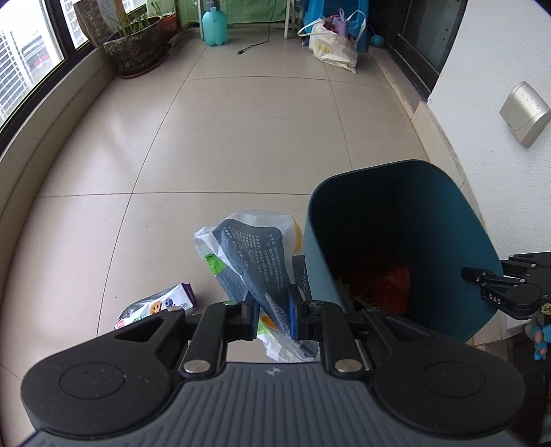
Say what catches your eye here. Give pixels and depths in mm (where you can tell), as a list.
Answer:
- teal plastic bin (445, 263): 330 mm
- crumpled dark-blue-and-white plastic wrapper (255, 254)
- tiled floor (240, 137): 689 mm

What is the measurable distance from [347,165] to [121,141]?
2.286 feet

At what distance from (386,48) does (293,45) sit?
48.5 centimetres

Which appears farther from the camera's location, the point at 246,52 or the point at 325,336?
the point at 246,52

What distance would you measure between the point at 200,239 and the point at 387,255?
0.412m

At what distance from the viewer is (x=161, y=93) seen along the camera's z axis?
2.658ft

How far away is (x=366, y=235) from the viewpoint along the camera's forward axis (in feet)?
1.381

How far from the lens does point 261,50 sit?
38.82 inches

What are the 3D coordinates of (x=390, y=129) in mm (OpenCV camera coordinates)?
(379, -317, 748)

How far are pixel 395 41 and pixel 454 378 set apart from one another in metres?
1.423

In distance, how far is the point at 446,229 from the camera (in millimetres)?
317

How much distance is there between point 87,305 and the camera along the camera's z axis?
0.444 m

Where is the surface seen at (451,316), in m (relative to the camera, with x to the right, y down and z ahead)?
(0.259, 0.135, 0.297)

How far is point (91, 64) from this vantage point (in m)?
0.718

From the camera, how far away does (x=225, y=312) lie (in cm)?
9.4

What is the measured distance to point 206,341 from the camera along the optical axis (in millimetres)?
69

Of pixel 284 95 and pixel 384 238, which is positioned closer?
pixel 384 238

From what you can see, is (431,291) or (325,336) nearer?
(325,336)
